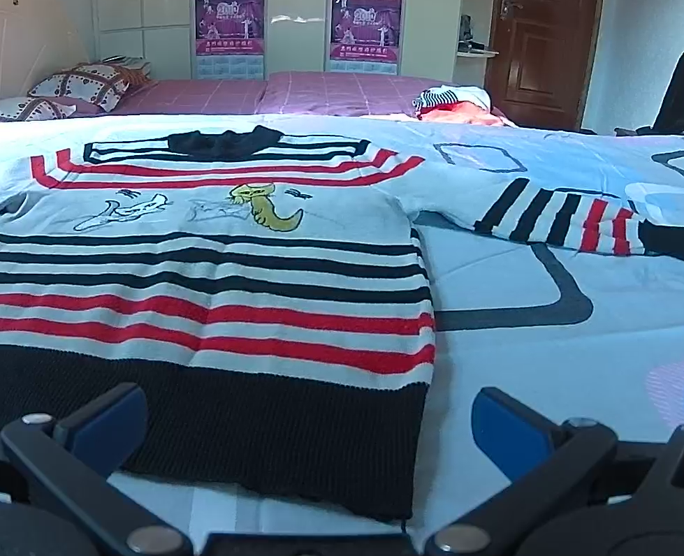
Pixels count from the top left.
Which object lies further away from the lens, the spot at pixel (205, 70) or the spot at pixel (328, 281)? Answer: the spot at pixel (205, 70)
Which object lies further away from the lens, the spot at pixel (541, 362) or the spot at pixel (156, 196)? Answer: the spot at pixel (156, 196)
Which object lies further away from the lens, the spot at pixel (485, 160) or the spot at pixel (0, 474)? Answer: the spot at pixel (485, 160)
